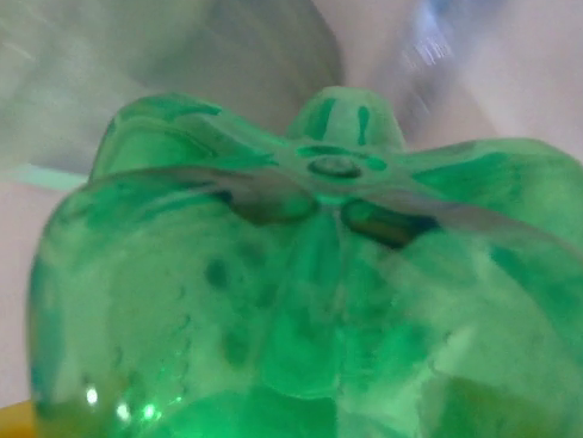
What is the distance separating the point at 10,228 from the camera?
669 mm

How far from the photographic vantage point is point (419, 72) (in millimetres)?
401

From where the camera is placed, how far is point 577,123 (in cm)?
33.7

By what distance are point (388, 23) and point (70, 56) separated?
311 millimetres

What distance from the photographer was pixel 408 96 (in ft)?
1.318

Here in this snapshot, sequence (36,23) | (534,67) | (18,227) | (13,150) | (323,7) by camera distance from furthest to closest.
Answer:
(18,227), (323,7), (534,67), (13,150), (36,23)

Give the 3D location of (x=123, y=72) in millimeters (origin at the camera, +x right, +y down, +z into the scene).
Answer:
(-78, -68, 215)

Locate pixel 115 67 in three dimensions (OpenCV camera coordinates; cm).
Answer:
(-7.9, -6.8, 20.9)

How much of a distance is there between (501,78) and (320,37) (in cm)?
14.4

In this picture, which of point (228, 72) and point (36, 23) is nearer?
point (36, 23)

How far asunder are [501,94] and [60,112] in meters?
0.312

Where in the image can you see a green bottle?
[327,339]

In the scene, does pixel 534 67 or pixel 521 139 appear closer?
pixel 521 139

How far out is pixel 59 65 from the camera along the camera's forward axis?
0.190 m

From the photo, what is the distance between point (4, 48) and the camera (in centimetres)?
17.7

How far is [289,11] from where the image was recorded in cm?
32.0

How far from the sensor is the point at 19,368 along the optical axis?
23.89 inches

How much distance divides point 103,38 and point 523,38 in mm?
314
